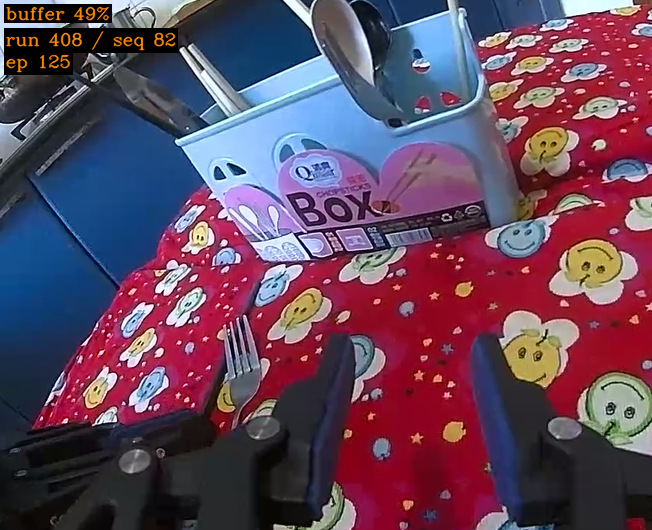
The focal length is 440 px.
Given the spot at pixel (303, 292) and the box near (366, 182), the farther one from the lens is the spot at pixel (303, 292).
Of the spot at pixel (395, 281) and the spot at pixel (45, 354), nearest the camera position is the spot at pixel (395, 281).
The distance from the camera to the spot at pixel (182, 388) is 268 millimeters.
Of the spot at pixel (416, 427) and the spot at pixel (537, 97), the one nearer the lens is the spot at pixel (416, 427).
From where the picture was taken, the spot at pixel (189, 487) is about 74 millimeters away.
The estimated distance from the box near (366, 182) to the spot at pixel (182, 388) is 173 millimeters.
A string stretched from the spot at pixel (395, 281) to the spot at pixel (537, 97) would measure 191 millimeters.
